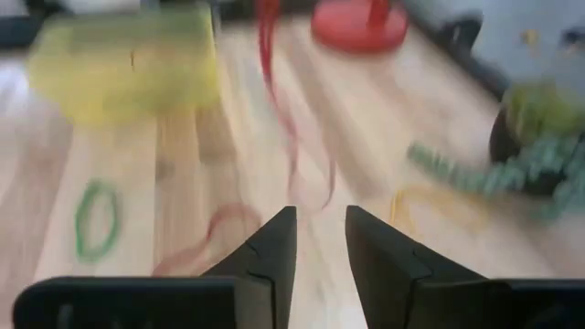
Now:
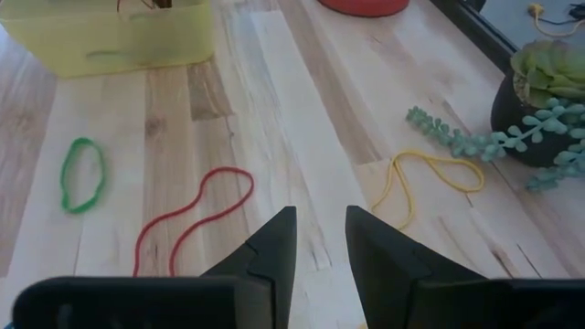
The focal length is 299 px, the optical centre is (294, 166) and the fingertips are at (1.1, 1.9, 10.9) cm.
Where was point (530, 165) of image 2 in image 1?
[533, 200]
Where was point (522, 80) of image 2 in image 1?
[515, 115]
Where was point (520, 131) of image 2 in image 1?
[518, 160]
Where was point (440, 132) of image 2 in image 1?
[441, 165]
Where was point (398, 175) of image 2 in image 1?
[402, 209]
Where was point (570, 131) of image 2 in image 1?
[566, 161]
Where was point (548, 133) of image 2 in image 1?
[546, 164]
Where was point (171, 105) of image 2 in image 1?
[180, 147]
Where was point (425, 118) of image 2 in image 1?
[426, 153]
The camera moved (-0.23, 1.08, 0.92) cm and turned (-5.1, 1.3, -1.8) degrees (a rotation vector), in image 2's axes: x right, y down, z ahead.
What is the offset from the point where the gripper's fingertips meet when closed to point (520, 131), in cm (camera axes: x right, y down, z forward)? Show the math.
In image 1: (518, 160)
Lens distortion: small, but the point shifts too little to triangulate reliably
Depth ≈ 23.5 cm
Right of the camera ≈ 18.0 cm
Down from the camera ≈ -2.8 cm
From the fingertips = (right, down, depth) − fingertips = (18.0, -2.8, 23.5) − (1.1, 1.9, 10.9) = (16.9, -4.7, 12.6) cm
Would closing now pinch that exact spot? no
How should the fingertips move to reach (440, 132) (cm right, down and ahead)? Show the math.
In image 1: (441, 165)
Lens distortion: small, but the point shifts too little to triangulate reliably
Depth ≈ 27.9 cm
Right of the camera = (x − centre x) × depth / focal length = (440 − 294) × 27.9 / 299 = 13.6 cm
Down from the camera = (y − centre y) × depth / focal length = (132 − 166) × 27.9 / 299 = -3.2 cm
From the fingertips = (right, down, depth) − fingertips = (13.6, -3.2, 27.9) − (1.1, 1.9, 10.9) = (12.5, -5.1, 17.0) cm
Would closing now pinch that exact spot? no
